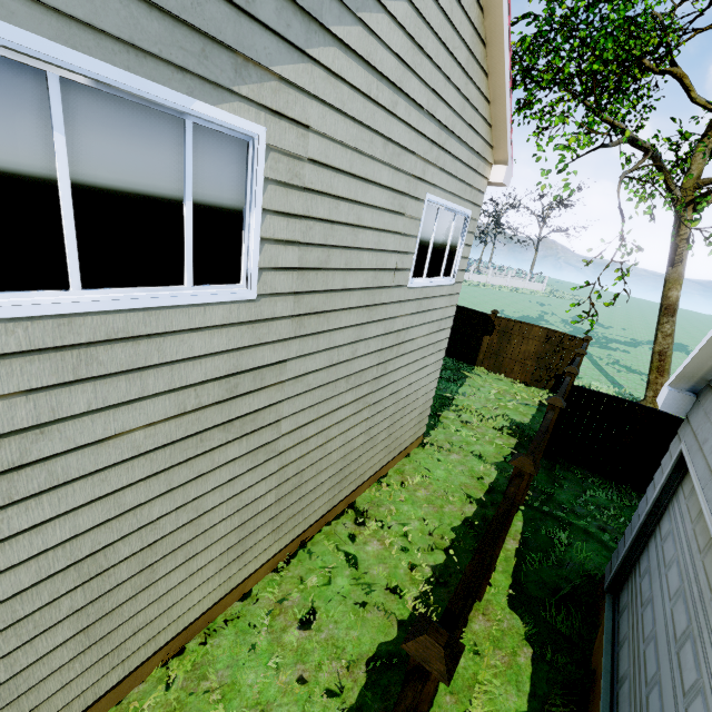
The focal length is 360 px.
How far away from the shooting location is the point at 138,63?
6.88 feet

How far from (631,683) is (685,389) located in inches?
137

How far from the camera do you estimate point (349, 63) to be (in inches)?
132

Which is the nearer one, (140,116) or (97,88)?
(97,88)

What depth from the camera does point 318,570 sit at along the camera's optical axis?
5285mm

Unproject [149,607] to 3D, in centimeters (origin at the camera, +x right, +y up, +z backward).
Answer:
(-204, -249, -351)

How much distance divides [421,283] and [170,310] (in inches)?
167

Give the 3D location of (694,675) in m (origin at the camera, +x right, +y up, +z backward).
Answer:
(2.56, -2.42, -2.69)

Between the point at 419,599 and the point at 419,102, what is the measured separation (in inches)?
262

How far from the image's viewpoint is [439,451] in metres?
8.82

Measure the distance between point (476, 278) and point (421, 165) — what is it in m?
55.6

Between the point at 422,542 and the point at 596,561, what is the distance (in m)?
3.16

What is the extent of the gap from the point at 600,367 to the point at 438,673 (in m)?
21.7

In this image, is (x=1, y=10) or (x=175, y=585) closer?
(x=1, y=10)

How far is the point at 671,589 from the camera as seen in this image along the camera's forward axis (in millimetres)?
3576

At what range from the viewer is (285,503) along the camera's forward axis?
485cm

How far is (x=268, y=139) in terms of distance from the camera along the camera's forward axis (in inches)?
115

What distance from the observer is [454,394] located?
12.3 meters

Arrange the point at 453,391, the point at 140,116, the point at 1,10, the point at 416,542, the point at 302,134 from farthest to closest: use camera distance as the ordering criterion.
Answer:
the point at 453,391 → the point at 416,542 → the point at 302,134 → the point at 140,116 → the point at 1,10

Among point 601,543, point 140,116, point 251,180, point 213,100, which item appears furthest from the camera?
point 601,543

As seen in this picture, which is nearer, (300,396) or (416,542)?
(300,396)

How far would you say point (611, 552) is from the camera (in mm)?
6539

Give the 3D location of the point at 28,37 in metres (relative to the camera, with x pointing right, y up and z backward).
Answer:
(-1.58, 1.54, -1.72)
